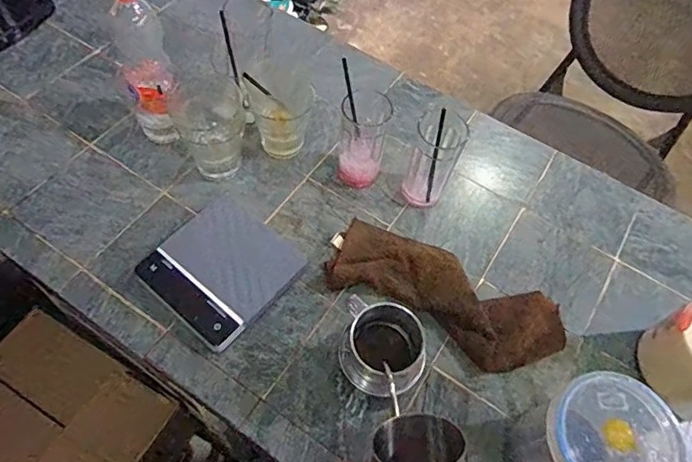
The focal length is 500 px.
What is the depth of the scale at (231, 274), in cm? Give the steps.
Opposite edges: (266, 225), (177, 315)
Actual size ~ 16.5 cm
Size in pixels = sqrt((266 - 177)**2 + (315 - 225)**2) = 127 px
Depth = focal length * actual size / size in pixels = 500 * 16.5 / 127 = 65.0 cm
